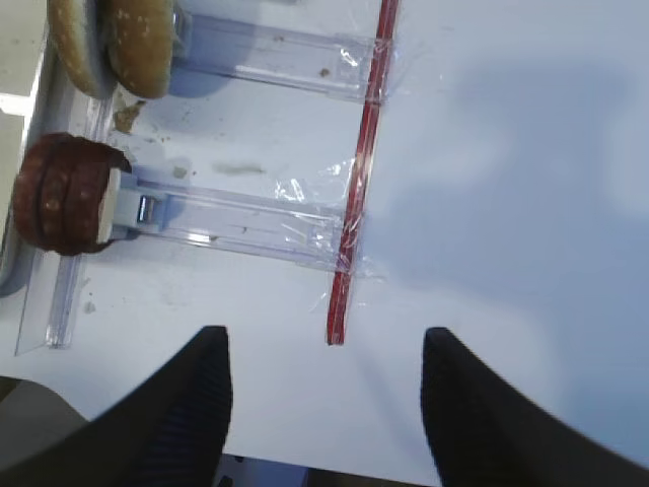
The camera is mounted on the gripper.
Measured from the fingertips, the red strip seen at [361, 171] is 0.203 meters away.
